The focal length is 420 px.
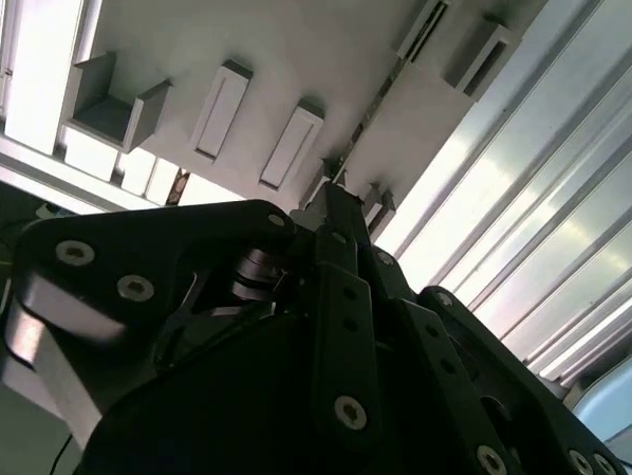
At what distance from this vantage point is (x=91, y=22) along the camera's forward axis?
232 mm

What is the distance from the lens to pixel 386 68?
0.767ft

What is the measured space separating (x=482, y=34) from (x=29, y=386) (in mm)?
237

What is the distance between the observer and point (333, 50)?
229 mm

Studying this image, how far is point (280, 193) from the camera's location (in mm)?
273

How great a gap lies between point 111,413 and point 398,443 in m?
0.048

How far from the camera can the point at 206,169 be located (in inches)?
10.55

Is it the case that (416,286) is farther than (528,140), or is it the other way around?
(416,286)

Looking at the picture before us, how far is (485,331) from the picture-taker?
0.389ft

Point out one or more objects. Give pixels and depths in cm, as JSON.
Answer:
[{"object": "tray", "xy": [289, 46], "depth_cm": 22.8}]

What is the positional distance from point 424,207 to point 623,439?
11.07 inches

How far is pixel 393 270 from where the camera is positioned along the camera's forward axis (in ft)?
0.422

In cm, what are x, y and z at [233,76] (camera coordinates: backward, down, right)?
(-22.7, -8.8, -4.6)

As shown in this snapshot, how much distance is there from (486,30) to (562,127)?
0.087 meters

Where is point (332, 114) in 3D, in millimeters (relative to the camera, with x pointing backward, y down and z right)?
(-248, -73, 10)

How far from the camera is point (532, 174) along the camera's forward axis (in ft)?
0.894

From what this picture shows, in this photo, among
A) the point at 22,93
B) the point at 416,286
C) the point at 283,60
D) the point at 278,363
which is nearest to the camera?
the point at 278,363

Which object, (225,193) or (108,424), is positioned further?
(225,193)
